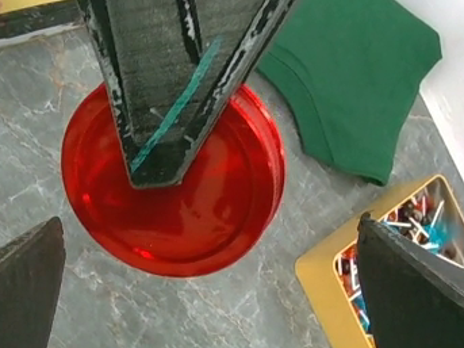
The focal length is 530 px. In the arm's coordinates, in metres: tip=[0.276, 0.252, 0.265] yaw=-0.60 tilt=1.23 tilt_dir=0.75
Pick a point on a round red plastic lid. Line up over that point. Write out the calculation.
Round red plastic lid: at (190, 228)
Spot straight below the gripper: (209, 235)
Offset right in the image ≈ -0.006 m
Offset up in the image ≈ 0.002 m
Image right, in the arm's axes = (cos(yaw), sin(yaw)) = (cos(-0.60), sin(-0.60)) = (0.825, -0.565)
Image up, in the arm's axes = (-sin(yaw), cos(yaw)) = (0.565, 0.825)
Move = offset right × image right + offset up × image up = -0.006 × (0.825, -0.565) + 0.002 × (0.565, 0.825) = (-0.004, 0.005) m
Target = tip + move = (0.276, 0.252) + (-0.004, 0.005) = (0.272, 0.257) m
Length of the move = √((-0.004)² + 0.005²) = 0.006 m
Lined up to begin with (within 0.02 m)? 0.006 < 0.02, so yes
